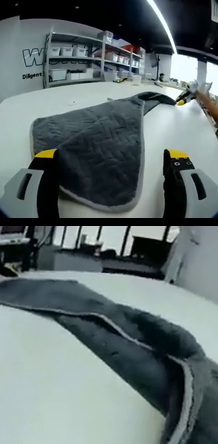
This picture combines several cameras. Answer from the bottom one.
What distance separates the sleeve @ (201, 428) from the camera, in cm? 17.7 centimetres
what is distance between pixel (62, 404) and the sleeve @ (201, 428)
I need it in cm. 12.4 centimetres
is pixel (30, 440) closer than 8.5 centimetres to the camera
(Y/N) N
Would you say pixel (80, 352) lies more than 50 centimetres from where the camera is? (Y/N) N
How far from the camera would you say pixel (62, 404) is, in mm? 191 millimetres
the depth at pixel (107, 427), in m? 0.174 metres
